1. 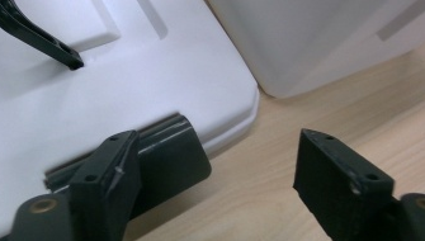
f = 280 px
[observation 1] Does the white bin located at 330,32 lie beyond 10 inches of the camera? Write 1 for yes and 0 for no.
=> 0
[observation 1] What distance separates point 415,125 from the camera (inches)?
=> Estimated at 8.5 inches.
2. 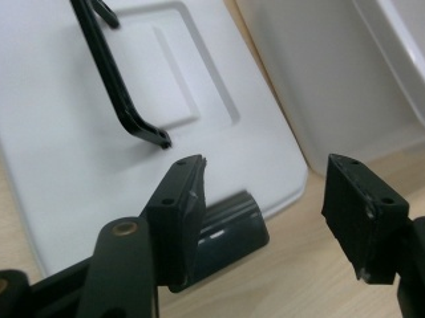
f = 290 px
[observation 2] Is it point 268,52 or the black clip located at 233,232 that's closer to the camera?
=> Looks like the black clip located at 233,232.
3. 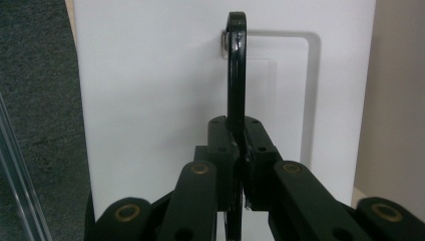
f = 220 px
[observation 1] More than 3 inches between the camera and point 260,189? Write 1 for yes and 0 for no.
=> 1
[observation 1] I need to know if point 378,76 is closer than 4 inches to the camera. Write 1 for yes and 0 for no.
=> 0
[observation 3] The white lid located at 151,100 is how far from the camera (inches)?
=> About 7.3 inches.
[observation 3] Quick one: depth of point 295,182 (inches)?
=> 2.6 inches or so.
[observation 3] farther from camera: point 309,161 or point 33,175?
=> It would be point 33,175.
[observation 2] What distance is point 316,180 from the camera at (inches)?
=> It's 9.0 inches away.
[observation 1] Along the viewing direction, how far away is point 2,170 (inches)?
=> I'd estimate 4.7 inches.
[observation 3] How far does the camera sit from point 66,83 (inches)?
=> Depth: 31.4 inches.
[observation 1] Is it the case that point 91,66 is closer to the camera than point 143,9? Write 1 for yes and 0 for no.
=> 1
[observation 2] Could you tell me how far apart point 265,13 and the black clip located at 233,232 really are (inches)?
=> 6.6 inches or so.
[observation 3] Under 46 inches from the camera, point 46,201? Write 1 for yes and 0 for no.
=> 1
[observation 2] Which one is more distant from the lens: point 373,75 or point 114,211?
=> Point 114,211.
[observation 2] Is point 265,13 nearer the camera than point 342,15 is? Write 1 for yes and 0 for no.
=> 0
